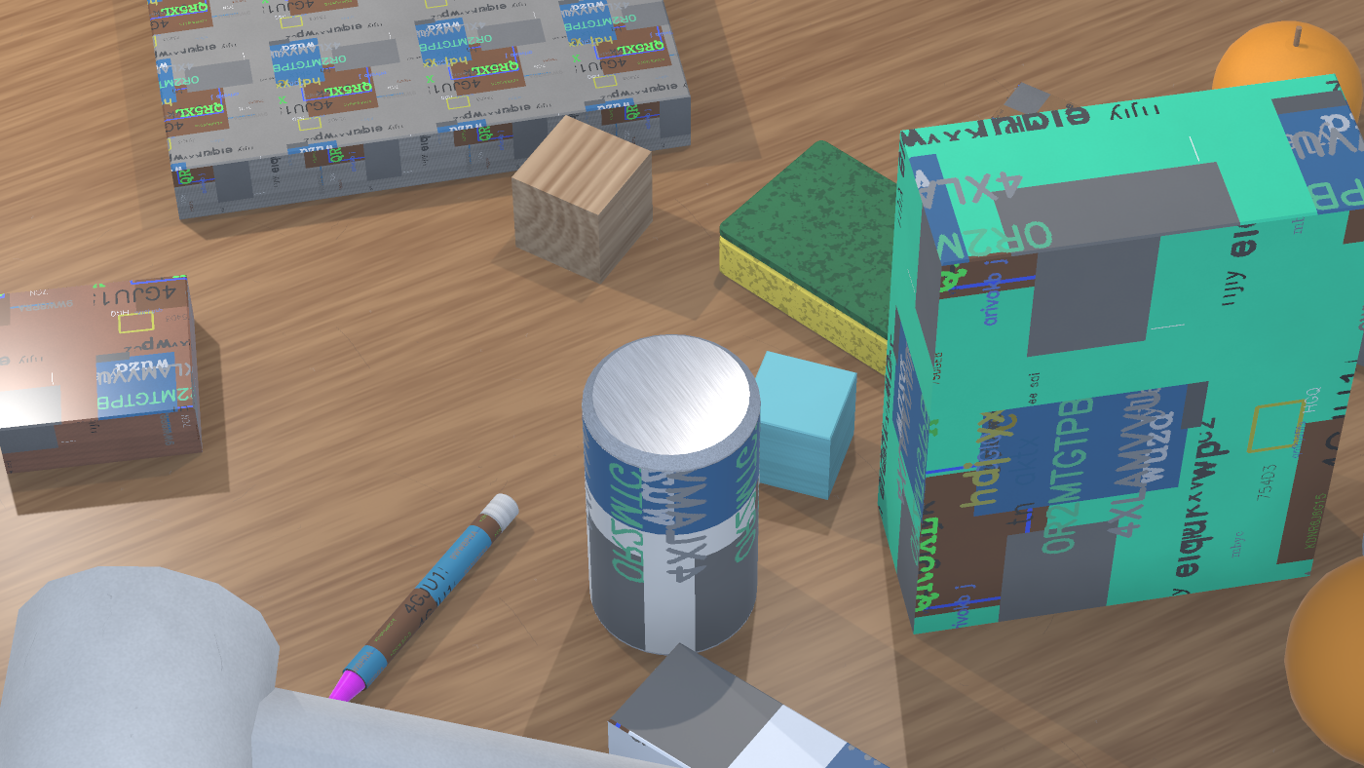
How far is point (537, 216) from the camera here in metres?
1.46

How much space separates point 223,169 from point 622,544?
0.29m

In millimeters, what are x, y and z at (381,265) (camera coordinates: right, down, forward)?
(-129, -51, 1473)

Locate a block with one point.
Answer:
(804, 423)

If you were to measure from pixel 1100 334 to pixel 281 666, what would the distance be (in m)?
0.35

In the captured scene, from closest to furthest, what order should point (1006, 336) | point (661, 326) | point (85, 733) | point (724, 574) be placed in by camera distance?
1. point (85, 733)
2. point (1006, 336)
3. point (724, 574)
4. point (661, 326)

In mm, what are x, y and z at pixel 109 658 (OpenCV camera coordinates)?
(-124, 60, 746)

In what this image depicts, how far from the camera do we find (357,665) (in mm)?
1321

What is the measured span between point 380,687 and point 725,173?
0.31 metres

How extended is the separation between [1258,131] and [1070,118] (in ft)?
0.22

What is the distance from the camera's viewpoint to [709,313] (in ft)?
4.77

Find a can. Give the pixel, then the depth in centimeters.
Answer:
(672, 492), 125.6 centimeters

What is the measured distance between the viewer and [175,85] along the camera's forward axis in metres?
1.50

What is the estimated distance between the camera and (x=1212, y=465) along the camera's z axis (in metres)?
1.29

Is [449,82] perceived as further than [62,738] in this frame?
Yes

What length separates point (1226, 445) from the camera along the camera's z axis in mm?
1287

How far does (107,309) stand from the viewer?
1.42 metres

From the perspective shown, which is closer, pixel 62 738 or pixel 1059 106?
pixel 62 738

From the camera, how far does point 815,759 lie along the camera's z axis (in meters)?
1.26
